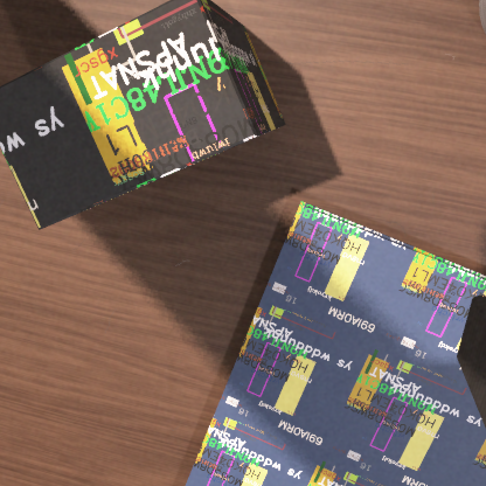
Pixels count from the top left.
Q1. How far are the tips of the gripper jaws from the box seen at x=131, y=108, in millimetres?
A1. That's about 90 mm.

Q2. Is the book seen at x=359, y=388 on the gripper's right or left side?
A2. Easy: right.

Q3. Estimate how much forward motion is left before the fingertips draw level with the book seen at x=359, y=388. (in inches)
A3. Looks like 4.0 in.

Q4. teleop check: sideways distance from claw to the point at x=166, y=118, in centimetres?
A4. Looks like 2.2 cm left.

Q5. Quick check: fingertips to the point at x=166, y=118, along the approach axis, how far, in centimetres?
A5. Roughly 7.9 cm ahead of the tips.

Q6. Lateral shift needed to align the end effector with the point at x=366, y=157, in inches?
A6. 2.3 in right, approximately.

